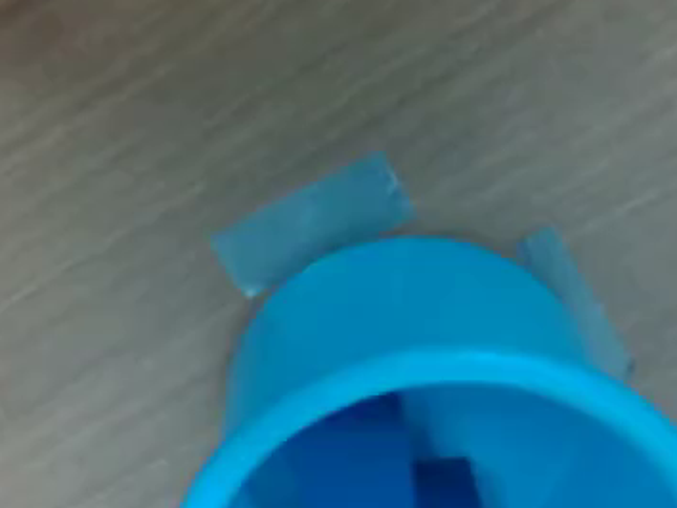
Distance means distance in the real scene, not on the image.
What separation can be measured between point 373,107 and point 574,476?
0.094 m

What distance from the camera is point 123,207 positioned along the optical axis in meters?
0.257

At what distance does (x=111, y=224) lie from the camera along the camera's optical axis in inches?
10.18

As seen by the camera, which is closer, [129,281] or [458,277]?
[458,277]

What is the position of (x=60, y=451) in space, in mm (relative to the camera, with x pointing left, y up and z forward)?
(67, -48, 280)

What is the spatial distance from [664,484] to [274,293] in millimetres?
95

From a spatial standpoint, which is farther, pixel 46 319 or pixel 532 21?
pixel 46 319

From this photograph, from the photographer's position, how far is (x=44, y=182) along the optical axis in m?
0.254

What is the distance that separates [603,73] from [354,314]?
0.077m

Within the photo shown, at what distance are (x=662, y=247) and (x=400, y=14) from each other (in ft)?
0.264

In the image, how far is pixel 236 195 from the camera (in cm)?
25.7

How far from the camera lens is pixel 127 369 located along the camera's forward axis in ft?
0.895

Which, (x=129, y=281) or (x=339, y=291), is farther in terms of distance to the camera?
(x=129, y=281)

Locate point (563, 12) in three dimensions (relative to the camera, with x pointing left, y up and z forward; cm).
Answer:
(-4.7, 5.1, 24.5)

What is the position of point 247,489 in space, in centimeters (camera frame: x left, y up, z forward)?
(2.0, -5.1, 25.5)

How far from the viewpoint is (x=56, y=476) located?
0.928ft

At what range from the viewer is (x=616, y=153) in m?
0.258

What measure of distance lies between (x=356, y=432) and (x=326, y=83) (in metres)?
0.076

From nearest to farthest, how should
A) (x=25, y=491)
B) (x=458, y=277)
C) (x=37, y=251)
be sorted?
(x=458, y=277)
(x=37, y=251)
(x=25, y=491)

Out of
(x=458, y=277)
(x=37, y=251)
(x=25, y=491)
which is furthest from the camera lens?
(x=25, y=491)

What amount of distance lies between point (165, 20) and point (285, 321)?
0.068m

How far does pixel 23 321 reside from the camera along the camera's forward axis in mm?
267

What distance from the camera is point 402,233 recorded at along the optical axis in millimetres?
263
